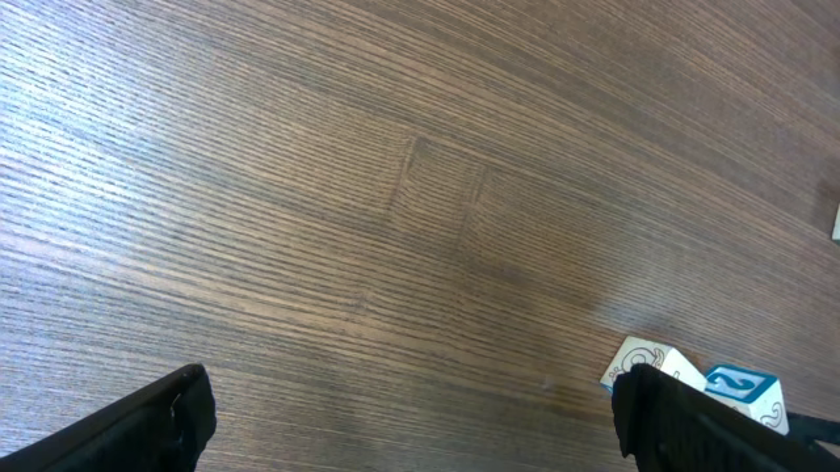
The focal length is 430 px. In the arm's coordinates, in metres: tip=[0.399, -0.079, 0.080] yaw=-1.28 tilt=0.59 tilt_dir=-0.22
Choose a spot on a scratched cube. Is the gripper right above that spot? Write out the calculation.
Scratched cube: pixel (744, 388)
Where the gripper would land: (352, 325)
Offset right in the image ≈ 0.194 m
Offset up in the image ≈ -0.035 m
Image right, in the arm's axes = (cos(yaw), sin(yaw)) = (cos(-1.28), sin(-1.28)) = (0.287, -0.958)
Image up, in the arm's axes = (-sin(yaw), cos(yaw)) = (0.958, 0.287)
Move = offset right * image right + offset up * image up = 0.194 * (0.287, -0.958) + (-0.035) * (0.958, 0.287) = (0.022, -0.196) m
New position = tip + move = (0.399, -0.079) + (0.022, -0.196) = (0.421, -0.275) m
Length of the move = sqrt(0.022^2 + (-0.196)^2) = 0.197 m
Lined up (within 0.02 m)? 0.197 >= 0.02, so no
